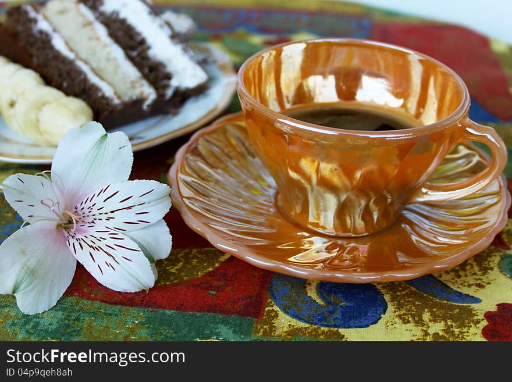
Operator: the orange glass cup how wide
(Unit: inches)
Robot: Around 3.2 inches across.
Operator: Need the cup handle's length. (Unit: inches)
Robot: 1.8 inches.
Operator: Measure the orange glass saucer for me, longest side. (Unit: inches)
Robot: I'd put the orange glass saucer at 5.3 inches.
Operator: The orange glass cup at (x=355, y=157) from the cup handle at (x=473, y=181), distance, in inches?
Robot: It comes to 2.5 inches.
